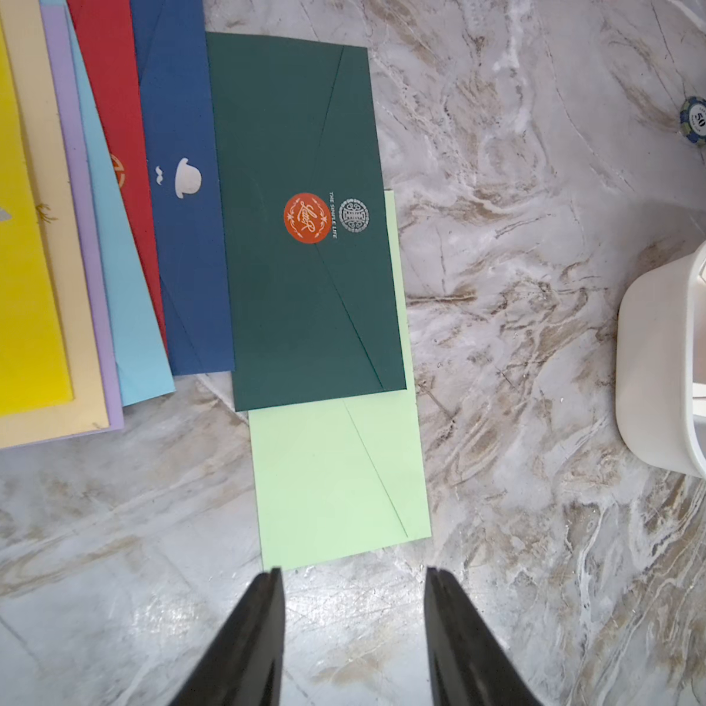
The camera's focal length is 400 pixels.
Looking from the camera, where would a wedge on the orange round seal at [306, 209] stop it from drifting sideways into the navy envelope at [169, 27], right or left?
[A] right
[B] left
Answer: [B] left
If this photo were flipped top-to-bottom, on which side of centre would the navy envelope at [169, 27] be: left or right?
[A] left
[B] right
Answer: [A] left
